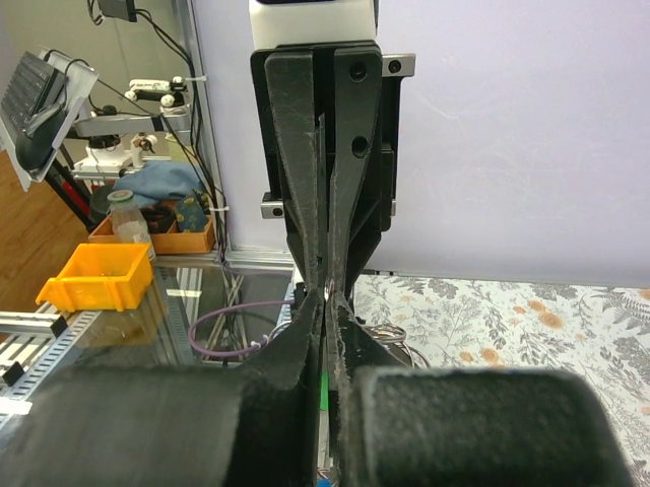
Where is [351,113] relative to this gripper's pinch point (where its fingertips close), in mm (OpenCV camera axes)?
(11, -78, 27)

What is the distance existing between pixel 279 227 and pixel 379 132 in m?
0.699

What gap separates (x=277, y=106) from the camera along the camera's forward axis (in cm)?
17.9

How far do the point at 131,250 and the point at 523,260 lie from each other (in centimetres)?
81.5

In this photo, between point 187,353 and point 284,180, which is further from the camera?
point 187,353

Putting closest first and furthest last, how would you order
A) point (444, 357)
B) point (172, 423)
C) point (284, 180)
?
point (172, 423)
point (284, 180)
point (444, 357)

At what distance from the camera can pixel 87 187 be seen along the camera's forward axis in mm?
1492

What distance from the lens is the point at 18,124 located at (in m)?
0.636

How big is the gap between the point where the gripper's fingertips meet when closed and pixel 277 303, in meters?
0.621

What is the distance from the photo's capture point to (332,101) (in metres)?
0.180

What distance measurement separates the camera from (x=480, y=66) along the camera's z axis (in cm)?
66.7

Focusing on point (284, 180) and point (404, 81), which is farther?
point (404, 81)

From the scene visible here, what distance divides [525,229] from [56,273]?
2224 mm

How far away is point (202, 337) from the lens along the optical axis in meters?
0.687

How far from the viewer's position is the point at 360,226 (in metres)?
0.197

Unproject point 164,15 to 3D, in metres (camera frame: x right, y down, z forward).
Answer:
(-0.279, -0.395, 0.667)

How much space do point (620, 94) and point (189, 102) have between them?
2.465 feet

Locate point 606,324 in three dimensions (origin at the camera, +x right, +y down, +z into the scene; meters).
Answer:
(0.497, 0.136, 0.702)

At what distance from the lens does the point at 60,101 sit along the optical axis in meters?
0.580

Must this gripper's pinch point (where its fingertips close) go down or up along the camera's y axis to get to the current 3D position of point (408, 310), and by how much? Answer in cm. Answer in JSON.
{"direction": "down", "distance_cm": 9.8}

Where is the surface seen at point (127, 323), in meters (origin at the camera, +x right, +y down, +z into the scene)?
(-0.364, 0.136, 0.714)

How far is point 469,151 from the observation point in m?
0.747

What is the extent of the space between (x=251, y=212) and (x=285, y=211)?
659 millimetres

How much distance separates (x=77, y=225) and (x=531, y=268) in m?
2.399

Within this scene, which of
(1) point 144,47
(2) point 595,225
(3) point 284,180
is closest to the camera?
(3) point 284,180

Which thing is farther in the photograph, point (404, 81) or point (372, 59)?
point (404, 81)

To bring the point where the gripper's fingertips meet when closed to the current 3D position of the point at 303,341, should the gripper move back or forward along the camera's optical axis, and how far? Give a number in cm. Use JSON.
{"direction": "back", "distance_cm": 5.6}
